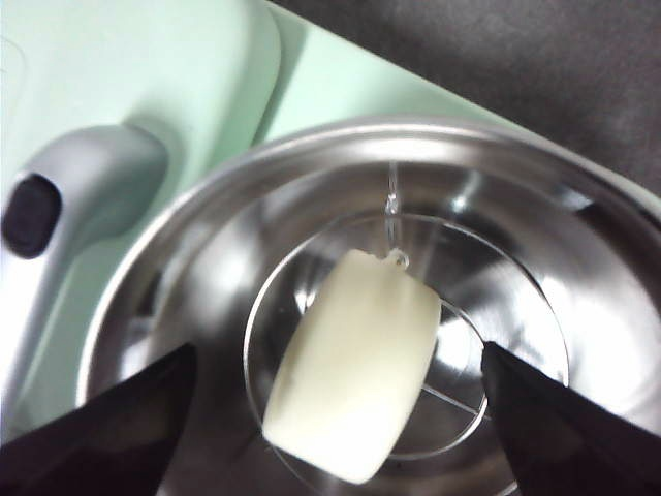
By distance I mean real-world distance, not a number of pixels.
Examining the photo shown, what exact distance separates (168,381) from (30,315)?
61mm

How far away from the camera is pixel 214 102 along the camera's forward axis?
14.9cm

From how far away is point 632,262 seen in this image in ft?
0.34

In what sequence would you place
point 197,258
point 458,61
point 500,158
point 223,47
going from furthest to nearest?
point 458,61 > point 223,47 > point 197,258 > point 500,158

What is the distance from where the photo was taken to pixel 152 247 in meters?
0.11

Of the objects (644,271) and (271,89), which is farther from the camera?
(271,89)

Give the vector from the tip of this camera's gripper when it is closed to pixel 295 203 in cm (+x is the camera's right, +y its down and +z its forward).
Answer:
(-1.2, -4.1, 0.1)

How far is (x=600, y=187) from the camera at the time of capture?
0.09 meters

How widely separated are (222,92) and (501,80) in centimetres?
13.8

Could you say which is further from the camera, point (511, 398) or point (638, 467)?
point (511, 398)

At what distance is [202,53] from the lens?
148 millimetres

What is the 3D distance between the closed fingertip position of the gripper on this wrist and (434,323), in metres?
0.03

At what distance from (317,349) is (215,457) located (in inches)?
2.44

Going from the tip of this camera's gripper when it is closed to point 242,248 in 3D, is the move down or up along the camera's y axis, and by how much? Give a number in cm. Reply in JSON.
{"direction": "up", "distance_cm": 2.9}

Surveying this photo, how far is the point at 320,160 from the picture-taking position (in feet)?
0.34

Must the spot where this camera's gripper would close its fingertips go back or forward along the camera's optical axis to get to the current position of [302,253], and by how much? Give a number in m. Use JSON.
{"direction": "forward", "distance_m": 0.022}

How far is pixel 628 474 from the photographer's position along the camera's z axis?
6.9 cm

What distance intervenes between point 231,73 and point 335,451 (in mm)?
115

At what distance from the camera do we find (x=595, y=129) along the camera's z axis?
0.21 metres

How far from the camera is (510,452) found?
106 millimetres

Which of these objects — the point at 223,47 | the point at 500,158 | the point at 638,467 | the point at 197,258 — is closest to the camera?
the point at 638,467

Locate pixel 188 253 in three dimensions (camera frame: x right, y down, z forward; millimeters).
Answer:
(-37, 2, 115)

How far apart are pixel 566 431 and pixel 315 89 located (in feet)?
0.40

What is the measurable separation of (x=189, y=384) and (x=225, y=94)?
88 millimetres

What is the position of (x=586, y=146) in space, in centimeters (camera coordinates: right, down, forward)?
(11.4, -4.6, 21.6)

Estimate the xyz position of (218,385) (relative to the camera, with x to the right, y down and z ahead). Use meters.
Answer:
(-0.038, 0.044, 0.147)

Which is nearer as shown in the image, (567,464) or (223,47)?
(567,464)
